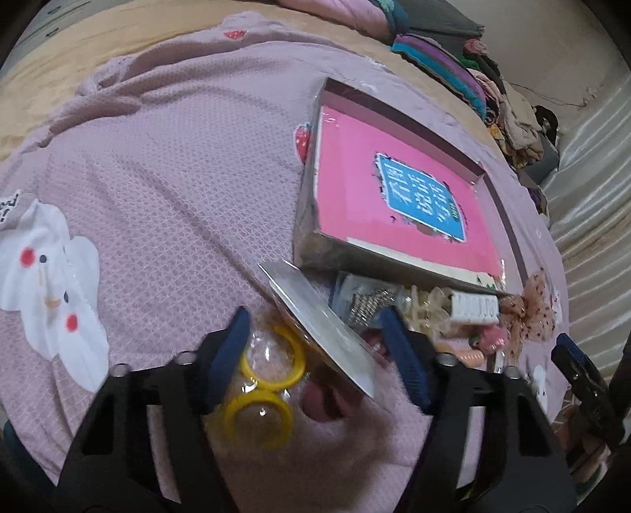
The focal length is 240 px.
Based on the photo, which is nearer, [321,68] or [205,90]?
[205,90]

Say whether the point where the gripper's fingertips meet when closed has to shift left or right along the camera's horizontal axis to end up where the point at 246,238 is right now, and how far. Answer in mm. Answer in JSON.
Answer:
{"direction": "left", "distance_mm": 42}

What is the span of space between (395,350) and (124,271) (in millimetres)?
147

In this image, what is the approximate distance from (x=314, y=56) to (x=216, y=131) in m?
0.292

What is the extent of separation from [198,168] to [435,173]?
0.954 feet

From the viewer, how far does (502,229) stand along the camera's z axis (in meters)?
0.282

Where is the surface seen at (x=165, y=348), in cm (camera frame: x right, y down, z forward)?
(-7.8, 5.0, 10.2)

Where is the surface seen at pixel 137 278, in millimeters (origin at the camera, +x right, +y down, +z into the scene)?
(-99, 15, 109)

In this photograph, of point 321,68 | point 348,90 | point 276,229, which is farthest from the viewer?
point 321,68

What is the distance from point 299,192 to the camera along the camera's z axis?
179mm

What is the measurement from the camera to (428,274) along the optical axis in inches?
5.66

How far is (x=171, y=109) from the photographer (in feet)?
0.564

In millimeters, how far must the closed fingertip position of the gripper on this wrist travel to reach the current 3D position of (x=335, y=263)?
32

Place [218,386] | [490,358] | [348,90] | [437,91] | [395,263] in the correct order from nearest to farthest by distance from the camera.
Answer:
[218,386], [395,263], [490,358], [348,90], [437,91]

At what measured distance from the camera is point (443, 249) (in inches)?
8.73

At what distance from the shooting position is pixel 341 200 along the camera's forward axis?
0.632ft

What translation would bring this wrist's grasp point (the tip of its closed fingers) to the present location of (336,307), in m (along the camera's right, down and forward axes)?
(0.013, -0.002, 0.010)

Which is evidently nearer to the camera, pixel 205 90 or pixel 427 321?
pixel 427 321

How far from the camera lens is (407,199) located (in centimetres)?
22.8

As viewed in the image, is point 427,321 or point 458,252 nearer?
point 427,321

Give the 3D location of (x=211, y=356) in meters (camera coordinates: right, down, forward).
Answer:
(-0.036, 0.036, 0.072)

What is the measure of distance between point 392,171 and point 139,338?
265mm

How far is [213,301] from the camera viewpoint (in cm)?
12.3

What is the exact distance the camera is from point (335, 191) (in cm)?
19.4

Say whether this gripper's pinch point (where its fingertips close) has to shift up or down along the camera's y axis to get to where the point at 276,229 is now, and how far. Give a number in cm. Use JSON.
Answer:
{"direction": "up", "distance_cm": 4.9}

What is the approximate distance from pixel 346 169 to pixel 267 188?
8.3 centimetres

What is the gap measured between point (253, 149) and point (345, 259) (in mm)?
119
